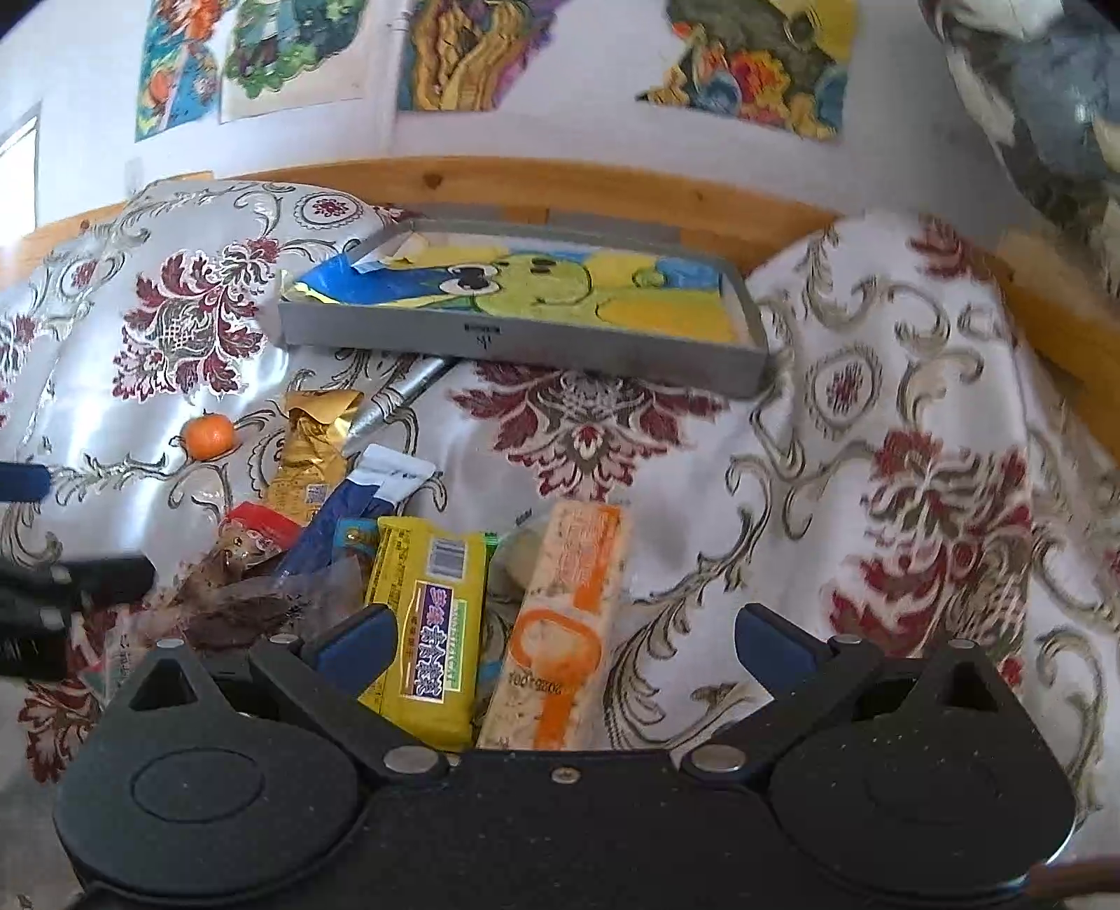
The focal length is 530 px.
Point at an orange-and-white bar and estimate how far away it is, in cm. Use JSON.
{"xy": [561, 631], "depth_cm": 18.4}
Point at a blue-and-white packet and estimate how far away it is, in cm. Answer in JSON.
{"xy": [358, 512], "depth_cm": 25.0}
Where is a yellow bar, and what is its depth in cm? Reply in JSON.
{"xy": [431, 624], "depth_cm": 20.5}
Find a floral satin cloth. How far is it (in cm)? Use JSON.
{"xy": [876, 435], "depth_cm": 24.7}
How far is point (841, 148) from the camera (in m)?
0.46
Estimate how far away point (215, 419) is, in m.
0.30
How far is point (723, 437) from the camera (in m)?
0.30
